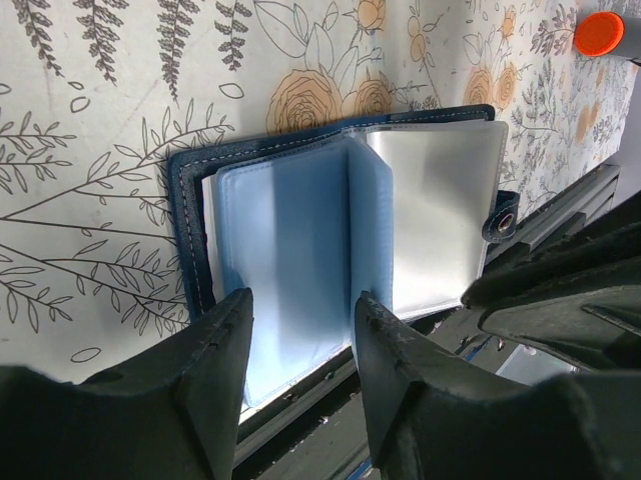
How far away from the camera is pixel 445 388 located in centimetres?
6.6

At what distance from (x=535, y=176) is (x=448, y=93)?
0.188 meters

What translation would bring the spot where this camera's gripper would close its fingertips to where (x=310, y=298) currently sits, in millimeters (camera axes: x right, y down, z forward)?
(3, 3, 20)

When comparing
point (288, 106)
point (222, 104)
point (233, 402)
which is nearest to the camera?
point (233, 402)

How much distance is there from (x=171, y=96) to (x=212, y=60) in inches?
0.69

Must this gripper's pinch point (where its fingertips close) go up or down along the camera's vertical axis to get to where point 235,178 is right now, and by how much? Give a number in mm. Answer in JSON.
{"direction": "up", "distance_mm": 39}

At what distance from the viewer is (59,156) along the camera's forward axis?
0.103 meters

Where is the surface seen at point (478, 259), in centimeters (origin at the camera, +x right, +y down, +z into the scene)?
(7.2, 0.9, 20.0)

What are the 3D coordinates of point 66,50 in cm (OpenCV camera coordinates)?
(-6.0, -4.4, 9.9)

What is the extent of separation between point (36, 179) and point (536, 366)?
1.941 ft

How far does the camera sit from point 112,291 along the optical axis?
4.75 inches

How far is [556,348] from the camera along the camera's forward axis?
0.161m

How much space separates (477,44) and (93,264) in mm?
230

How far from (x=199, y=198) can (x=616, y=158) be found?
0.721m

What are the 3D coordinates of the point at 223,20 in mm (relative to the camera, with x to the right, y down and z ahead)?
(-29, -65, 126)

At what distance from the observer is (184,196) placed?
126mm

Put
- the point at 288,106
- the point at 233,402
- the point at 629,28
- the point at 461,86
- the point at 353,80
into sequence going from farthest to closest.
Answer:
the point at 629,28 > the point at 461,86 > the point at 353,80 > the point at 288,106 > the point at 233,402

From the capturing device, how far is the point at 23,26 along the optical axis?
0.300ft

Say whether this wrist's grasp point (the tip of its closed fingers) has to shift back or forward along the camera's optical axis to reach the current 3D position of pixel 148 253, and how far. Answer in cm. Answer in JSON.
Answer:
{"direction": "back", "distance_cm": 2.3}

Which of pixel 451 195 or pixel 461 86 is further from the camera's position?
pixel 461 86

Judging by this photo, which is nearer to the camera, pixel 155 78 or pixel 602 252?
pixel 155 78

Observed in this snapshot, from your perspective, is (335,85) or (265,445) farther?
(265,445)

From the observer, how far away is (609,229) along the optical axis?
0.157 m

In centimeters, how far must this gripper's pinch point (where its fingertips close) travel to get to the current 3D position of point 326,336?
4.0

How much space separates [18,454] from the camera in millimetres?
33

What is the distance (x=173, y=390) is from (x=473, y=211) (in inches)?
6.23

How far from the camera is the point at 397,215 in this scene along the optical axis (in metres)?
0.190
